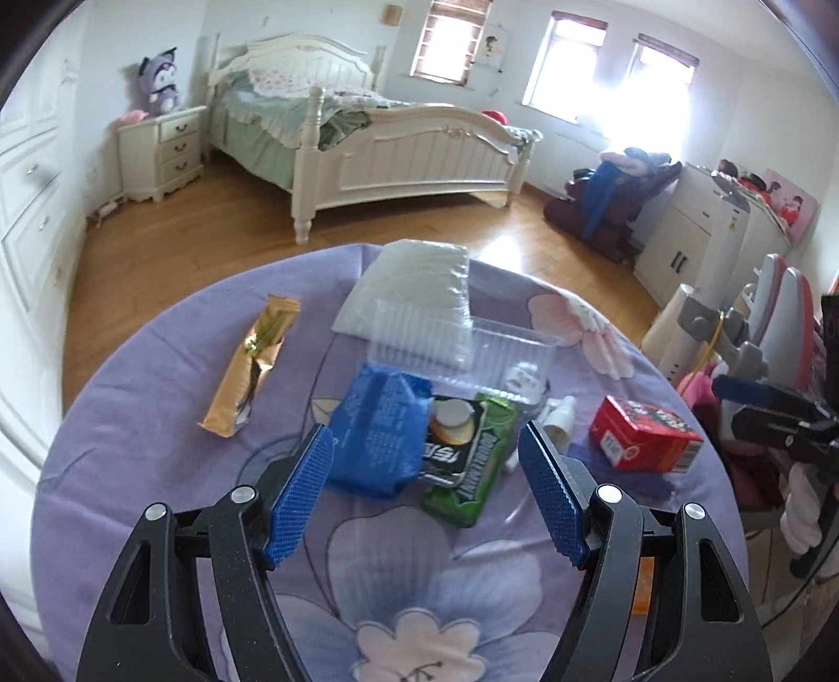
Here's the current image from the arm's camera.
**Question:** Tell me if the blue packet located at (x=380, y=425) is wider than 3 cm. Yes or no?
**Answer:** Yes

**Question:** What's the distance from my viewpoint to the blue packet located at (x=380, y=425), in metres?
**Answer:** 0.161 m

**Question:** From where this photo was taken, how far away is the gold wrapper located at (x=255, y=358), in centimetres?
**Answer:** 18.6 cm

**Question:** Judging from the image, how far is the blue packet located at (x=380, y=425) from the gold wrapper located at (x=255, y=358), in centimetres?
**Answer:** 9.4 cm

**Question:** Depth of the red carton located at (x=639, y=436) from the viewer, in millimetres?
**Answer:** 171 mm

